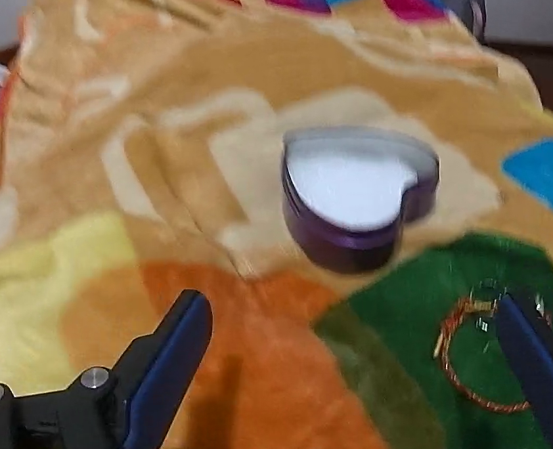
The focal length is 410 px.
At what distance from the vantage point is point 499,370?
169mm

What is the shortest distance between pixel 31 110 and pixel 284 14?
44.7cm

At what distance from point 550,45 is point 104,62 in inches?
84.77

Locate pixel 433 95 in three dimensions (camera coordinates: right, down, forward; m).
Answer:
(0.145, -0.122, 0.346)

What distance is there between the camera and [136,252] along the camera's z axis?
0.194 meters

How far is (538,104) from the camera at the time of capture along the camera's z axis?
494 millimetres

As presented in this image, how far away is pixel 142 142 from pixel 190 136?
0.040 metres

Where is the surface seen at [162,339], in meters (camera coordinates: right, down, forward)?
(-0.029, 0.028, 0.094)

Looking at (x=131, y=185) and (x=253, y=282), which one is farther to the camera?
(x=131, y=185)

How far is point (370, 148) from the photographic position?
0.264 metres

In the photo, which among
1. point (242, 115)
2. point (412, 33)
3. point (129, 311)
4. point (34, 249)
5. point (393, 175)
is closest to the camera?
point (129, 311)

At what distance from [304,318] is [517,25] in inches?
79.34

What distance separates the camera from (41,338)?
0.150 m

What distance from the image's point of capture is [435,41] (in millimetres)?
591

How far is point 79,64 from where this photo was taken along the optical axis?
1.524ft

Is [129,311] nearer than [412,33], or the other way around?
[129,311]

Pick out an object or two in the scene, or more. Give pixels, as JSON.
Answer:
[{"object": "thin red-and-gold bangle", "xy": [473, 355]}]

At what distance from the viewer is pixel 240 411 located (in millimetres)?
140
